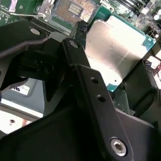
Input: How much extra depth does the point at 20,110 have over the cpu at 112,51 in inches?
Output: 3.6
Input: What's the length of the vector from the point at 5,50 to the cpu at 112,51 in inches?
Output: 3.3
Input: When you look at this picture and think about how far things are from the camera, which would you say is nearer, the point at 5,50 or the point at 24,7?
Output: point at 5,50
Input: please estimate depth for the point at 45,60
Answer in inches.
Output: 4.4
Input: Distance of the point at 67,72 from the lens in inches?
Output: 4.0
